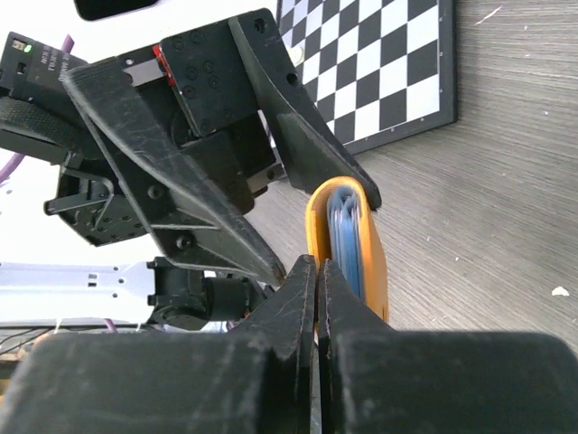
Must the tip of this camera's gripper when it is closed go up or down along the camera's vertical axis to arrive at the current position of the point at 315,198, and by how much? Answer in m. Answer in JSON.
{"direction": "up", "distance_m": 0.025}

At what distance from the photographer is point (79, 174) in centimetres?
28.2

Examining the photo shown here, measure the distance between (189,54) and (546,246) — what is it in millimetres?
260

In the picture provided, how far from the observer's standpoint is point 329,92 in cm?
47.0

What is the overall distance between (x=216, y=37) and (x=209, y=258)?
113 mm

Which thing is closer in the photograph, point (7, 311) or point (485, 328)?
point (485, 328)

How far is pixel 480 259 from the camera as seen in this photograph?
0.300 meters

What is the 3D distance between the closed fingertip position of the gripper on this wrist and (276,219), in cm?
41.9

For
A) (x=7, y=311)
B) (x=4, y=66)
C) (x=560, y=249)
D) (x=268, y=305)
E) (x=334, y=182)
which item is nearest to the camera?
(x=268, y=305)

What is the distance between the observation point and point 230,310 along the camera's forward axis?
0.545 meters

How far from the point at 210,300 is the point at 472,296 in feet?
1.139

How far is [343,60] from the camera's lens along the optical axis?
0.455 metres

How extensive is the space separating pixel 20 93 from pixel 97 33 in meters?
0.475

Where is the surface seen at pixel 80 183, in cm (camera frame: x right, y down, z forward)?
(-15.7, -2.6, 31.1)

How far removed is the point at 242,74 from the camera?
0.215 metres

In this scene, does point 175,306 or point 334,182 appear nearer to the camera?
point 334,182

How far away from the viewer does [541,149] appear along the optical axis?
0.891 ft

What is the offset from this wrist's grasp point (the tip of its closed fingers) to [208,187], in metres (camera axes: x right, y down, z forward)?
(-0.046, -0.030, 0.023)

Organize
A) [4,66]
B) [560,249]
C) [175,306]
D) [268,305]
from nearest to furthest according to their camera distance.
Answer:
[268,305] < [4,66] < [560,249] < [175,306]

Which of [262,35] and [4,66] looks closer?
[262,35]

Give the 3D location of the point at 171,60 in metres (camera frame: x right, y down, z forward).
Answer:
(-0.057, -0.076, 0.195)

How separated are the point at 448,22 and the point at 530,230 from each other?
199 millimetres

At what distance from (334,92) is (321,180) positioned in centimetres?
29.2

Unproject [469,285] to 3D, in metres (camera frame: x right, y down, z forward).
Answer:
(0.147, 0.056, 0.304)

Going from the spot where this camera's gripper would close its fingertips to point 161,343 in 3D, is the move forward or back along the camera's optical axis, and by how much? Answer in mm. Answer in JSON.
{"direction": "back", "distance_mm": 115}

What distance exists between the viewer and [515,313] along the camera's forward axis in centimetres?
27.0

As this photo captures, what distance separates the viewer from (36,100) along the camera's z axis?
0.770 feet
